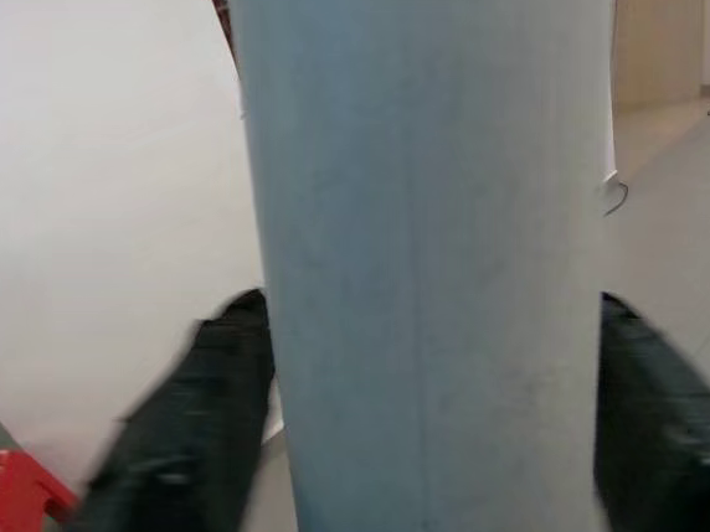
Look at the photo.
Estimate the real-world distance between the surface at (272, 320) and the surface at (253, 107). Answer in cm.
2.9cm.
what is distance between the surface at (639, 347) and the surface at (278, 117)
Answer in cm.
6.0cm.
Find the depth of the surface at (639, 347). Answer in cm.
7.2cm.
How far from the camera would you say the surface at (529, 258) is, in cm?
5.5cm.
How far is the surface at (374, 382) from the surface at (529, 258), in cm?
2.3cm.
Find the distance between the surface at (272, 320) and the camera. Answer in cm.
7.0cm.
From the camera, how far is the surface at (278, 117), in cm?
6.0cm.
